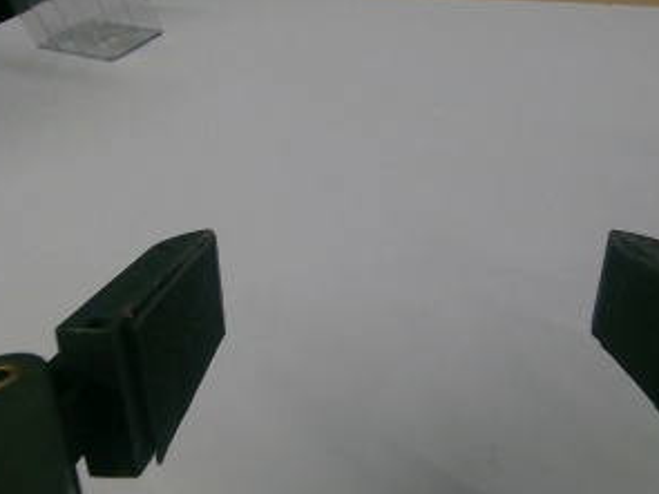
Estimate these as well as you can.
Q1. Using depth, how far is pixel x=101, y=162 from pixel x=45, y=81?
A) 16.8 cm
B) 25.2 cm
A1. A)

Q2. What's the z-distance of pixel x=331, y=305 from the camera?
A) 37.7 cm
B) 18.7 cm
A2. B)

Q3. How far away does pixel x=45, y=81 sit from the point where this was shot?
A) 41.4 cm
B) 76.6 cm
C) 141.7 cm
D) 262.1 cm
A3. A)

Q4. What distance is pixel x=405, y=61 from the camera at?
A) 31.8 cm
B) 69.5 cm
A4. A)

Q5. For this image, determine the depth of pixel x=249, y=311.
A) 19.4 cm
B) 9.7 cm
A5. A)

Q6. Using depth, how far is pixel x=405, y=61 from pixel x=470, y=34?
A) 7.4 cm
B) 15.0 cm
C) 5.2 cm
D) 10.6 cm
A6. C)

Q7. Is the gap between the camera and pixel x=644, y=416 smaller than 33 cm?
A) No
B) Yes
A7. B)

